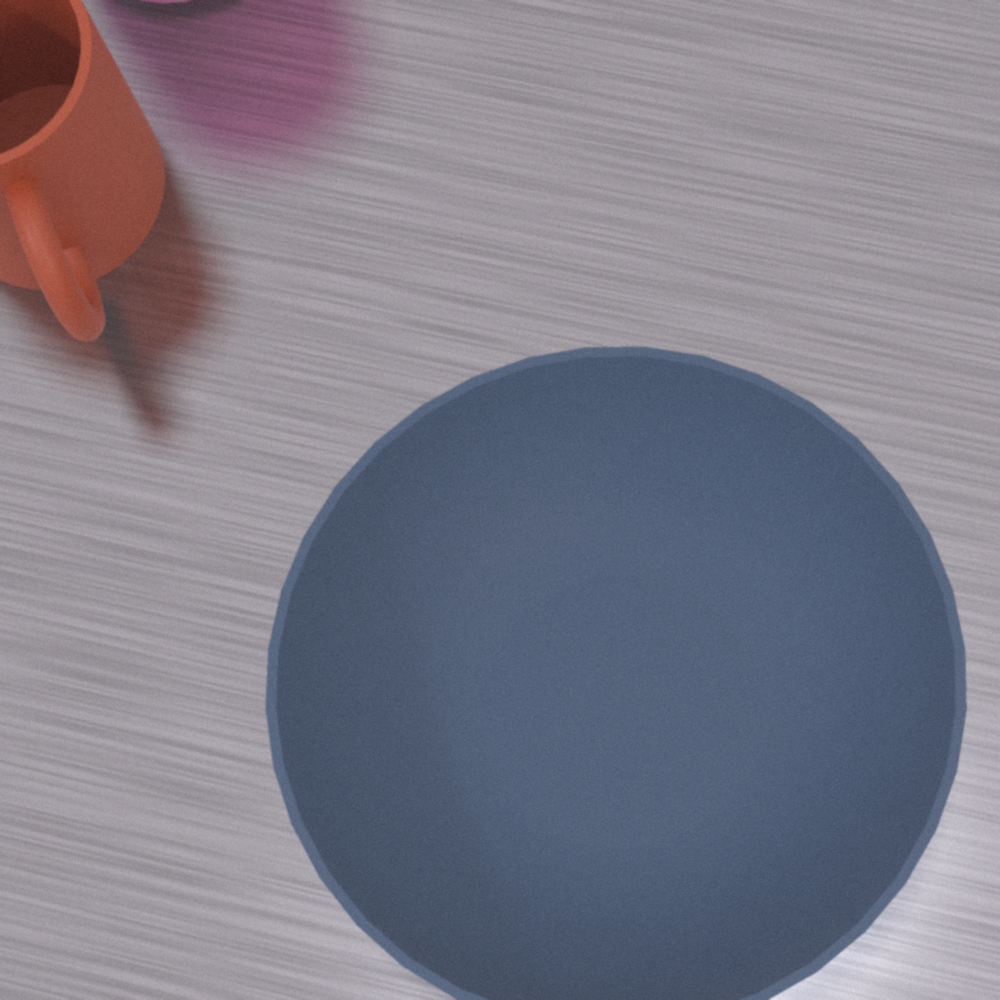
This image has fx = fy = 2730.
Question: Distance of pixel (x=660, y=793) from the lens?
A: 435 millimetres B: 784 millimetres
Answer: B

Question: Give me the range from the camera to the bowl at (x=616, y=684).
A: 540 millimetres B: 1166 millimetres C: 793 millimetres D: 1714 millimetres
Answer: C

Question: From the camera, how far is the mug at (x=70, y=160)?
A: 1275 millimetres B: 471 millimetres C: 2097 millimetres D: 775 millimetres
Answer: D

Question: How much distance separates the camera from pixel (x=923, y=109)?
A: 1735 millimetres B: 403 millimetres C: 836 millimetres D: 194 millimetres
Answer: C

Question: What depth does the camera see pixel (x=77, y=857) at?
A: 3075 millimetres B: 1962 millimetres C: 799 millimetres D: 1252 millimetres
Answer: C

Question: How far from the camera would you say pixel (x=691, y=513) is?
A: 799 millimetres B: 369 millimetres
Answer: A

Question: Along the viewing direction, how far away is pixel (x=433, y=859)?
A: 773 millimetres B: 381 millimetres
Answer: A

